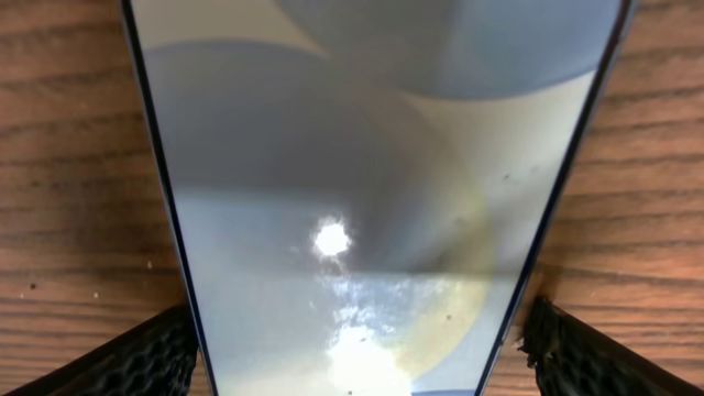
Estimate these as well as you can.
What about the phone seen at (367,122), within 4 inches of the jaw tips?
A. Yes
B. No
A. Yes
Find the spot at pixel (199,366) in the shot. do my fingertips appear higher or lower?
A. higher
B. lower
A. higher
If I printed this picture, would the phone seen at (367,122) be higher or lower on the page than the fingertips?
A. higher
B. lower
A. higher
